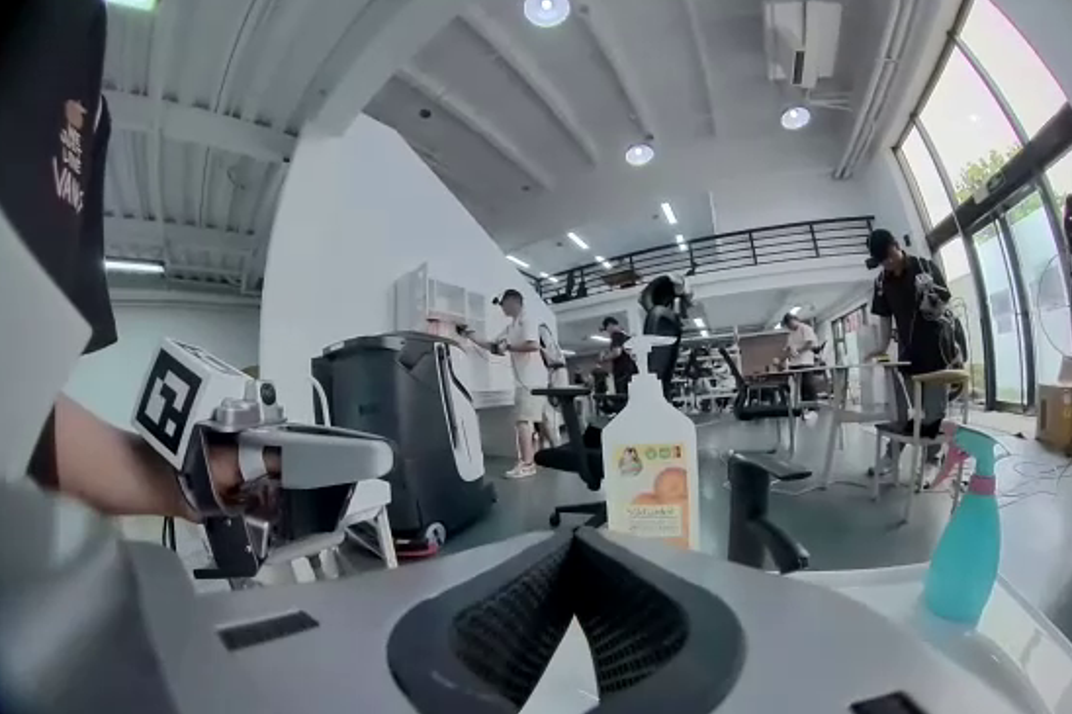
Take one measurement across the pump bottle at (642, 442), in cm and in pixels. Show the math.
Physical span ≈ 9.3 cm
Edge pixels: (603, 444), (695, 441)
Apparent span = √((695 - 603)² + (444 - 441)²) = 92 px
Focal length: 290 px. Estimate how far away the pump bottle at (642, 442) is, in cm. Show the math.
Depth = focal length × physical span / apparent span = 290 × 9.3 / 92 = 29.3 cm
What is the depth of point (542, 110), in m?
4.55
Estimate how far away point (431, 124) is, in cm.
422.6
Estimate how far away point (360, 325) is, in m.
2.13
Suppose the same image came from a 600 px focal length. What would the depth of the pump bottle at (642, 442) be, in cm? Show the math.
Depth = focal length × physical span / apparent span = 600 × 9.3 / 92 = 60.7 cm
